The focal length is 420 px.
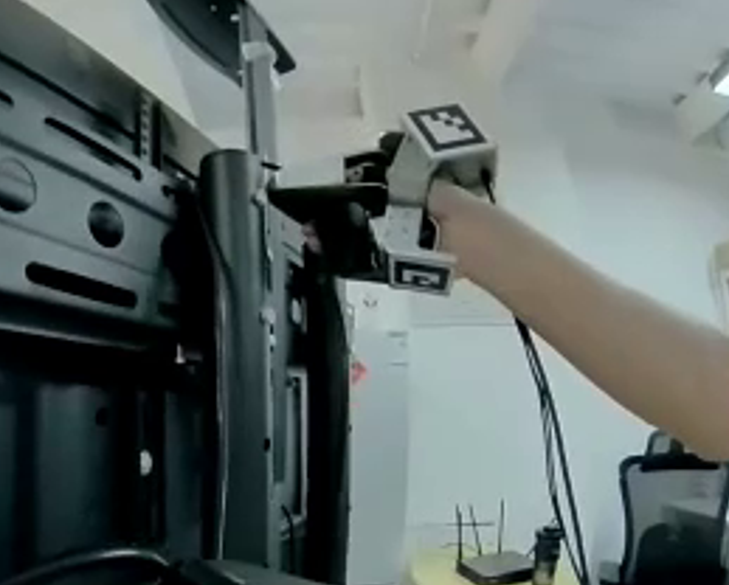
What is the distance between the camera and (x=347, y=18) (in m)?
1.913

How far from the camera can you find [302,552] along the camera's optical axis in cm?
43.4

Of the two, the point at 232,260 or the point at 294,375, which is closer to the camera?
the point at 232,260

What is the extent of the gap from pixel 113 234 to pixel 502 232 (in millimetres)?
289

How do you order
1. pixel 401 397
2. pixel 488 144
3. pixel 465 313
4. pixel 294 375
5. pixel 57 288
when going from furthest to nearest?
pixel 465 313, pixel 401 397, pixel 294 375, pixel 488 144, pixel 57 288

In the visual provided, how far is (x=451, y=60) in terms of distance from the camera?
2279 millimetres

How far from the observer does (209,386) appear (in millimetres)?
279

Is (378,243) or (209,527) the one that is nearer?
(209,527)

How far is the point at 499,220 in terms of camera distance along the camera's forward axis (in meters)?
0.362

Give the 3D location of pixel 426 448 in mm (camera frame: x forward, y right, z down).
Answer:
(1780, 280, 628)

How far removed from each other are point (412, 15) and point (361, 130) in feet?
2.002

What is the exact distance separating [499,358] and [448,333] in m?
0.244

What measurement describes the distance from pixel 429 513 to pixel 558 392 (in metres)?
0.756

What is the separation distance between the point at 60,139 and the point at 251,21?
0.406 metres

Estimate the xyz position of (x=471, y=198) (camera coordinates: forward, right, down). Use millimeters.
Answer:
(374, 89, -76)

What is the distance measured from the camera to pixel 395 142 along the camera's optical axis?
384 millimetres

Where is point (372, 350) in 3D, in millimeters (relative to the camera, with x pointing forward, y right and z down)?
(1451, 32, 187)

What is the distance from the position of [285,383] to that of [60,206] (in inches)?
12.01

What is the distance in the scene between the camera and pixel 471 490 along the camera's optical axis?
1.761 m

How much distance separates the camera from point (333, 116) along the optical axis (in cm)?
231.0

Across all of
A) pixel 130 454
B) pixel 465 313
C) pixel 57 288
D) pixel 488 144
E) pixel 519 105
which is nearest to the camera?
pixel 57 288

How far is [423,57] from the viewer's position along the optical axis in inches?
87.94

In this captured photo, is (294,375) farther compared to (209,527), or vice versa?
(294,375)
